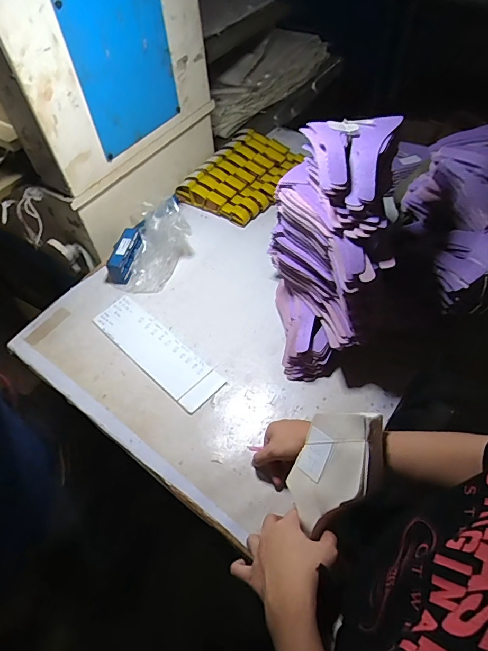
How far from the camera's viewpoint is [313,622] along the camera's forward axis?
0.40 m

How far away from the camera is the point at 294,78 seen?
1.54m

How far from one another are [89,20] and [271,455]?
80.7 cm

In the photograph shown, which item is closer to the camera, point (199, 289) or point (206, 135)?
point (199, 289)

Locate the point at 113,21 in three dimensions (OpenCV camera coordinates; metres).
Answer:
(-0.240, -0.558, 0.759)

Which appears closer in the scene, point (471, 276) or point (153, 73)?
point (471, 276)

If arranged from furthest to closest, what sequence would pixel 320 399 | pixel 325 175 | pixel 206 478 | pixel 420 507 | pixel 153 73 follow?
pixel 153 73 → pixel 320 399 → pixel 206 478 → pixel 325 175 → pixel 420 507

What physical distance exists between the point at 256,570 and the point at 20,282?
137.6 centimetres

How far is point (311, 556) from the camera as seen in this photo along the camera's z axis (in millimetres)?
454

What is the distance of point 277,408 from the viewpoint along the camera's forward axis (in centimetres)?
74.4

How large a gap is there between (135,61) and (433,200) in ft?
2.15

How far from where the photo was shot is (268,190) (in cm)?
106.0

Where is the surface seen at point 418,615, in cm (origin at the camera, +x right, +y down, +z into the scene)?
(13.3, 22.1, 31.4)

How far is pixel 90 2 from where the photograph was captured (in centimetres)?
70.6

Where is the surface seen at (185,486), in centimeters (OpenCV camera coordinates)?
(-9.5, 26.2, 67.0)

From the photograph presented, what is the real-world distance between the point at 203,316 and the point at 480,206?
0.56 m

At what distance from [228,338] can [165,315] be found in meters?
0.15

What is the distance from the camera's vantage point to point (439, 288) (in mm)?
718

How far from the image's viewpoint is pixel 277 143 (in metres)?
1.13

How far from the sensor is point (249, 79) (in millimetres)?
1470

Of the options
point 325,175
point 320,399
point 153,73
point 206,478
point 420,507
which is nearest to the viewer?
point 420,507

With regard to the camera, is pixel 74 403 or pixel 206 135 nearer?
pixel 74 403

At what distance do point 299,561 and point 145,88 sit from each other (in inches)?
36.65
